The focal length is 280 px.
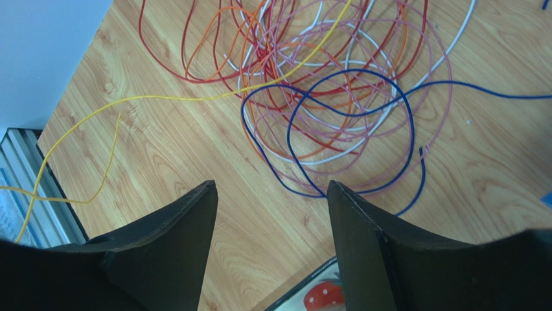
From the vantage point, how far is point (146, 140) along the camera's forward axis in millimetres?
315

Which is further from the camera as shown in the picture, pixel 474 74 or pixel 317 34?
pixel 317 34

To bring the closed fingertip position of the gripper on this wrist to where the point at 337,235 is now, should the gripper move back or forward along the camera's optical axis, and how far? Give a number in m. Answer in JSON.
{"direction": "back", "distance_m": 0.029}

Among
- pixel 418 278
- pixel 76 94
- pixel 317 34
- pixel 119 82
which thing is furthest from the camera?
pixel 76 94

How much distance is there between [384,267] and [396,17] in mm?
194

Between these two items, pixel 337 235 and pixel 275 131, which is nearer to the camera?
pixel 337 235

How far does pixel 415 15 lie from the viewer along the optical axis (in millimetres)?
197

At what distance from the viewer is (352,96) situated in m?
0.206

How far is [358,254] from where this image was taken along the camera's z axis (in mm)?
92

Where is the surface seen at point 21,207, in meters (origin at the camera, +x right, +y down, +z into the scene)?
(-0.393, 0.084, 0.431)

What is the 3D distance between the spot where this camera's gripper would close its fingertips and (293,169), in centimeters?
9.3

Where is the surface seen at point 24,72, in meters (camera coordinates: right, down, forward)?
(-0.338, -0.111, 0.377)

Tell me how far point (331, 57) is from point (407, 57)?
54mm

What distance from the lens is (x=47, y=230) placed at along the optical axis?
1.326ft

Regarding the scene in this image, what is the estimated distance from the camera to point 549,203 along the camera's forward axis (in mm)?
149

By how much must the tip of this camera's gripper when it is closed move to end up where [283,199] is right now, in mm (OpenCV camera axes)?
(10, 23, 96)

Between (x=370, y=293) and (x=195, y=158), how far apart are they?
0.234 meters

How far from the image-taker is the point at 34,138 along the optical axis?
0.454 m

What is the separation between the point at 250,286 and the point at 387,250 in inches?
8.85

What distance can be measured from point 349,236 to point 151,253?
0.068m

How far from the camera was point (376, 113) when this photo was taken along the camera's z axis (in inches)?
8.22

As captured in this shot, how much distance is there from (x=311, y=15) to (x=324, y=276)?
0.690 ft

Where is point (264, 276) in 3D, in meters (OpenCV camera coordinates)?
(-0.007, 0.113, 0.256)

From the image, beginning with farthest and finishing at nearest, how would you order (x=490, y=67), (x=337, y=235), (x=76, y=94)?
(x=76, y=94) → (x=490, y=67) → (x=337, y=235)

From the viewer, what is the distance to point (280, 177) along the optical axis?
0.246m

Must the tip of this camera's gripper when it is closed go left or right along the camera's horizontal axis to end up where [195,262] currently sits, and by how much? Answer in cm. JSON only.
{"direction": "left", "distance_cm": 2.9}

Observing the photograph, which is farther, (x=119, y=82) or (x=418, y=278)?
(x=119, y=82)
